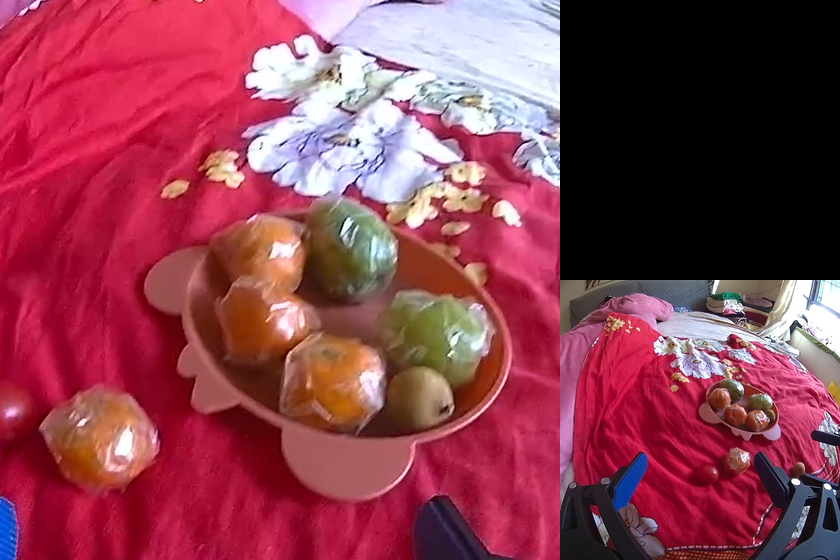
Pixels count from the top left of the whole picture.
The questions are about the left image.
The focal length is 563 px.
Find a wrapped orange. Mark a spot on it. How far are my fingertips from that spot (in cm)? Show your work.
Where the fingertips would meet: pixel (218, 508), depth ≈ 12.9 cm
Wrapped orange: pixel (99, 439), depth ≈ 19.6 cm
Forward = object depth − fingertip depth = 19.6 − 12.9 = 6.7 cm
Right of the fingertips ≈ -4.1 cm
Down from the fingertips ≈ -0.6 cm
Total distance = √(forward² + right² + down²) = √(6.7² + (-4.1)² + (-0.6)²) = 7.9 cm
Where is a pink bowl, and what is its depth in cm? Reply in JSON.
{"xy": [468, 410], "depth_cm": 19.8}
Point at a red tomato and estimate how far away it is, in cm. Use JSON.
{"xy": [3, 410], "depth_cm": 21.7}
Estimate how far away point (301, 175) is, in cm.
33.6
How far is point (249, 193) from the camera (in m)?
0.332
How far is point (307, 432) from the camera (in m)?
0.199
